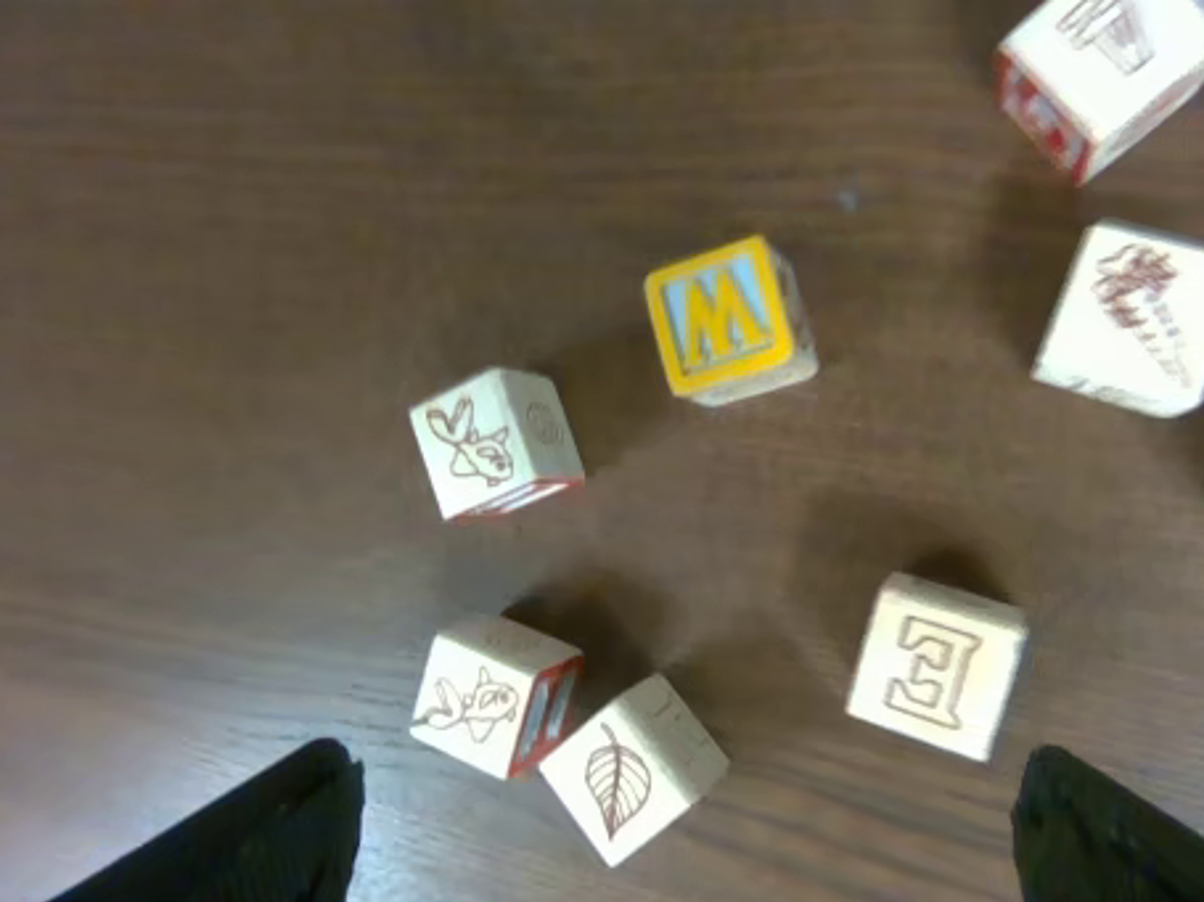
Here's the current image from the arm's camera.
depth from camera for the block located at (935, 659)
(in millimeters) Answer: The camera is 182 mm from the block located at (935, 659).
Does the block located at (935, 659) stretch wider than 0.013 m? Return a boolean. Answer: True
